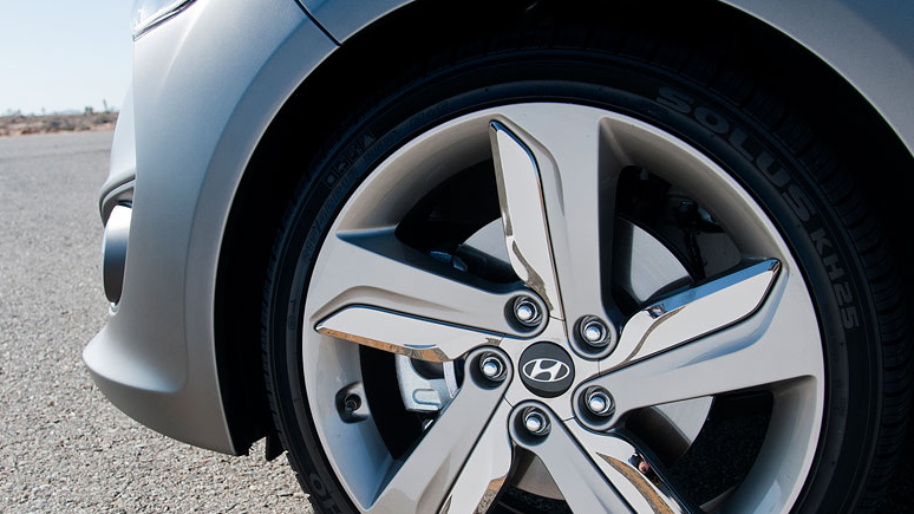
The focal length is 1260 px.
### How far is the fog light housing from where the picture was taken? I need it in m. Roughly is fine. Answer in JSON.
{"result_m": 1.4}

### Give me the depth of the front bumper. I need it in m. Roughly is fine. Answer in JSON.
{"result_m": 1.3}

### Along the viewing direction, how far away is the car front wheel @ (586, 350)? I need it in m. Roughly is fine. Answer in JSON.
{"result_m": 1.2}

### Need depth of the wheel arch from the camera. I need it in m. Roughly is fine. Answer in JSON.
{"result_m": 1.2}

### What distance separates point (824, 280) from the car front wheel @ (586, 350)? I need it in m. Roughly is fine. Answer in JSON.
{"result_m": 0.2}

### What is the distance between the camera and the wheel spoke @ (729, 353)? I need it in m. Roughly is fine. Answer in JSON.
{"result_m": 1.2}

